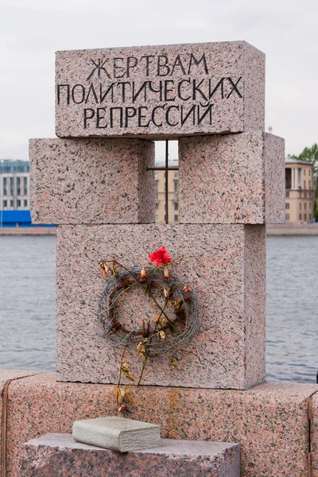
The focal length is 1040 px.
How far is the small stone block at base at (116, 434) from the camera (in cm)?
435.5
